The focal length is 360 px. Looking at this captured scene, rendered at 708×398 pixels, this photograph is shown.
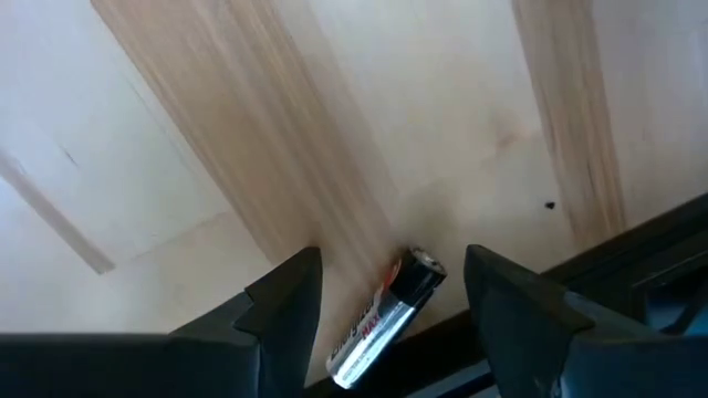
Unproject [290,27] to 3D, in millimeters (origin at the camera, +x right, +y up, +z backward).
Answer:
(-15, 38, -77)

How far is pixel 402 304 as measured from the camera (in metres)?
0.097

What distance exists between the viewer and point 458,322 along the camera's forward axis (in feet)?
0.379

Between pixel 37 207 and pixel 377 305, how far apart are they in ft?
0.291

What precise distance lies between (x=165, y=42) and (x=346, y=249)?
0.217 feet

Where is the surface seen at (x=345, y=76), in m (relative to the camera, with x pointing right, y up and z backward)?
(-0.003, 0.029, -0.083)

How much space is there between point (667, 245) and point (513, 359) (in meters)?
0.072

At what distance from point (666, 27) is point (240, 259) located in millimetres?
125

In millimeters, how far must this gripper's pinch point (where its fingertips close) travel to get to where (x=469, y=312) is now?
32

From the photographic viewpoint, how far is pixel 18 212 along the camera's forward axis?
85 mm

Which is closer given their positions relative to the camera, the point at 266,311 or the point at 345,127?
the point at 266,311

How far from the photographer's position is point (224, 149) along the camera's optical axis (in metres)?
0.086

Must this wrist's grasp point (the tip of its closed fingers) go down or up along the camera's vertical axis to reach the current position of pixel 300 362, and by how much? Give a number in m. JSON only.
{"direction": "down", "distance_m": 0.019}

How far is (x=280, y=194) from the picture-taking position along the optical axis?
9.2 cm

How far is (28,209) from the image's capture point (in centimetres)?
8.5

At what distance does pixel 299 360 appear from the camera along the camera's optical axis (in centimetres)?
8.2

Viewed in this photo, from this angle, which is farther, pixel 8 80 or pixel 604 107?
pixel 604 107

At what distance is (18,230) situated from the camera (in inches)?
3.42

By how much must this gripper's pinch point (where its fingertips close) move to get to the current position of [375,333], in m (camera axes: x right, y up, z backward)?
(-0.006, -0.019, 0.009)

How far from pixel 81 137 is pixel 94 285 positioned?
0.041 metres

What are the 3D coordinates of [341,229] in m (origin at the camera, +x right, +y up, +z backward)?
(-0.005, -0.008, -0.099)

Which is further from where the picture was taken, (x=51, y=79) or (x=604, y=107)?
(x=604, y=107)

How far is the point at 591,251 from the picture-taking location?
0.114 meters

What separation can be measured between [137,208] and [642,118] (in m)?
0.137

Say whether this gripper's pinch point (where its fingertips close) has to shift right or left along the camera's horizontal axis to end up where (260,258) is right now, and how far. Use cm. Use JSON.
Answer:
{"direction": "left", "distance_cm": 3.8}
